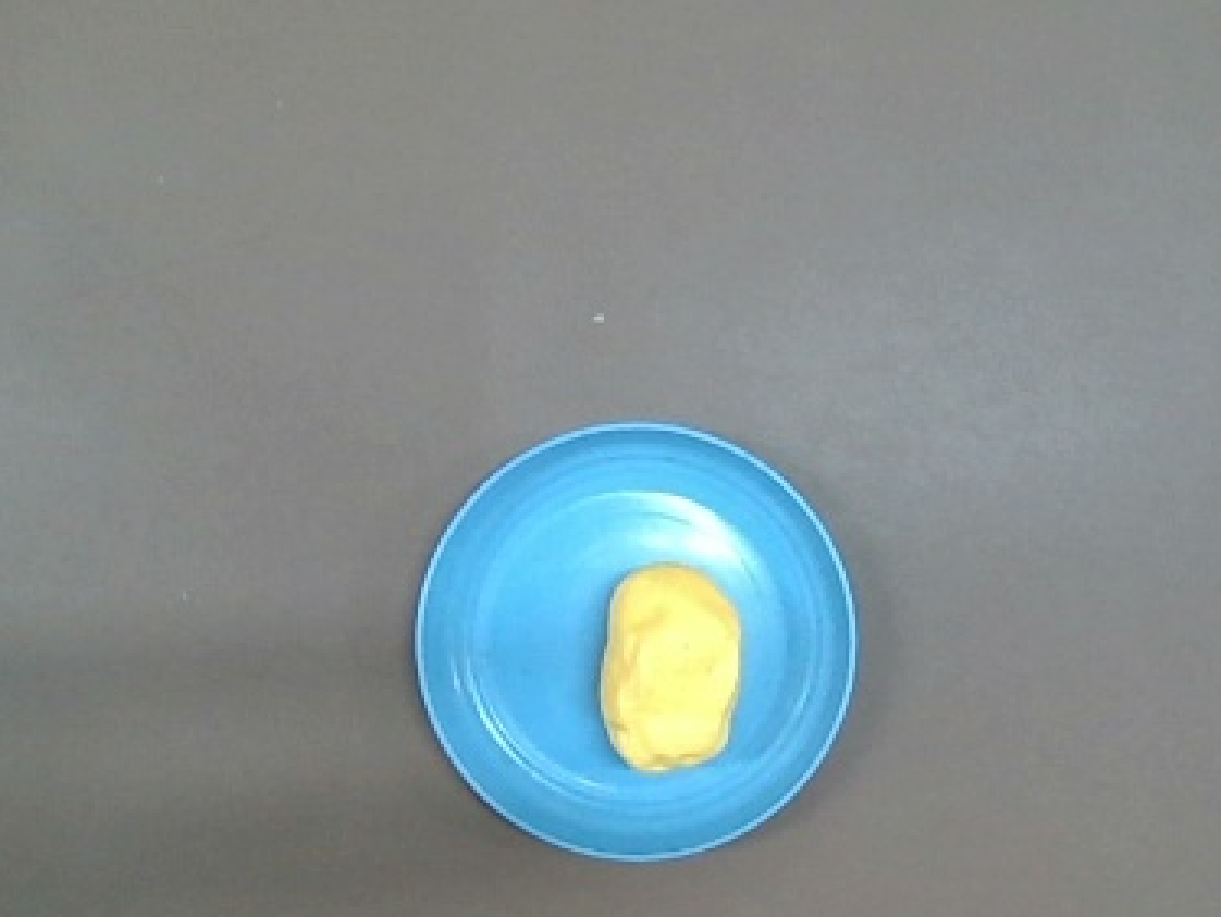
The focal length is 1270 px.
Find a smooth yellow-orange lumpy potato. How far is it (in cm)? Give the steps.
Pixel: (674, 634)
Endpoints: (670, 566), (670, 768)
Size in pixels = 768 − 566 = 202 px
True size ≈ 8.9 cm
Distance from the camera = focal length × true size / size in pixels = 1270 × 8.9 / 202 = 56.0 cm
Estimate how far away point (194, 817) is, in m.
0.599
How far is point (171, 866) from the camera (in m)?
0.601
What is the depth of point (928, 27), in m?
0.571
